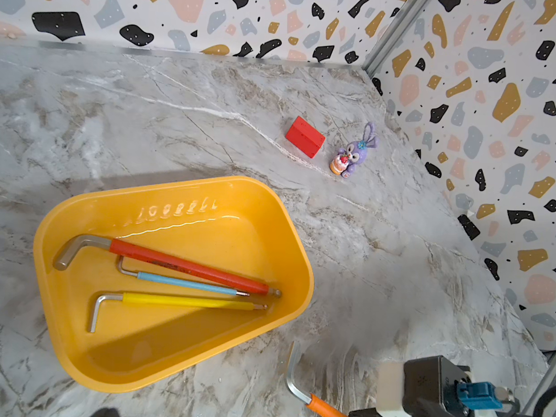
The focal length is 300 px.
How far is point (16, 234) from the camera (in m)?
0.29
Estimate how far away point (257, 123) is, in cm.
48.5
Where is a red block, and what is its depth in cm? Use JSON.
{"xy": [304, 136], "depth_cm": 48.5}
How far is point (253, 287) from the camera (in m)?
0.35
